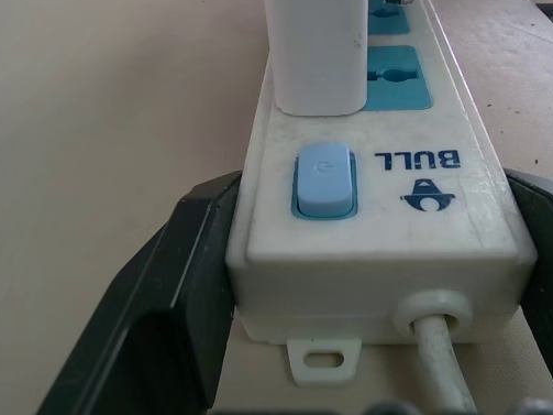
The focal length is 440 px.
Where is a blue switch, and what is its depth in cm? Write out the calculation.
Position in the image: (324, 179)
Endpoints: (294, 181), (354, 181)
Apparent size = 354 - 294 = 60 px
Actual size ~ 1.2 cm
Depth = focal length * actual size / apparent size = 440 * 1.2 / 60 = 8.8 cm
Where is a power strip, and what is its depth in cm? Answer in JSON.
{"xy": [380, 217], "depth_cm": 8.4}
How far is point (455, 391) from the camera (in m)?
0.074
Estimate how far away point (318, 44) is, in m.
0.098
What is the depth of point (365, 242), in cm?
8.0
